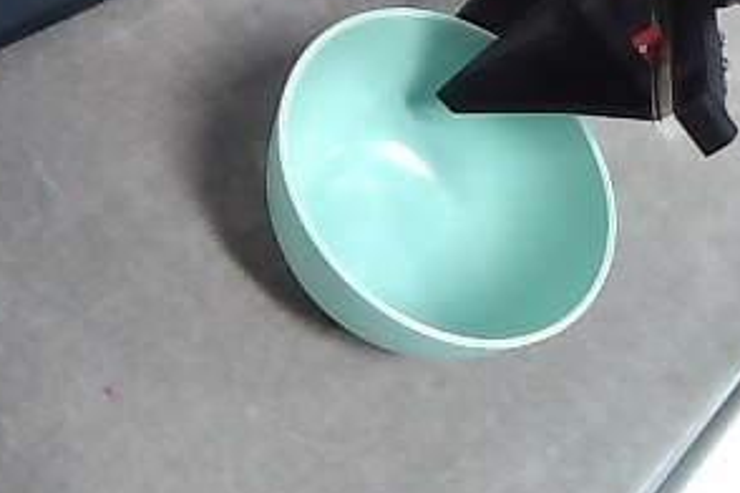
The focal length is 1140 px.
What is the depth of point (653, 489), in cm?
42.2
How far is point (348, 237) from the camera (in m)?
0.40
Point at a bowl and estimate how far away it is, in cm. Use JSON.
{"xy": [446, 232], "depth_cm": 41.2}
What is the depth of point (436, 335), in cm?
33.7
